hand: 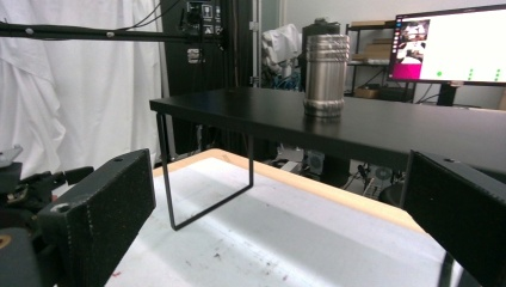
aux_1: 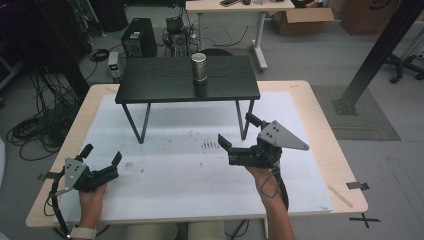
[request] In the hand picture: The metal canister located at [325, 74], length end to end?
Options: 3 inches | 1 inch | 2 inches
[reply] 3 inches
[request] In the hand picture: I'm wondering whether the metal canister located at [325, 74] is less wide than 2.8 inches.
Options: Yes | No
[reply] Yes
